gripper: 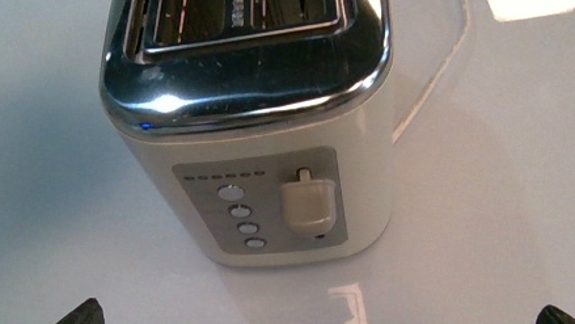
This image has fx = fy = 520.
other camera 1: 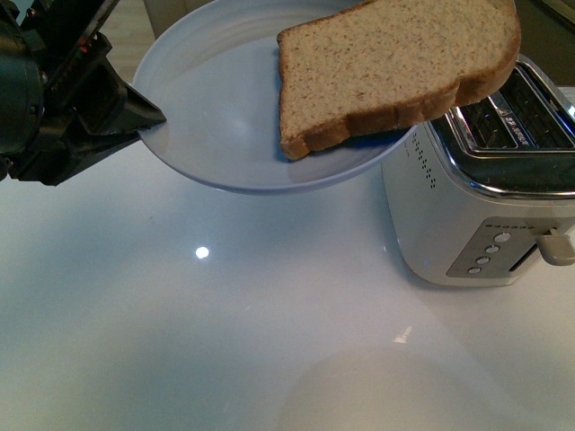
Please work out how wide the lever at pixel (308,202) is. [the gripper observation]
Approx. 2.7 centimeters
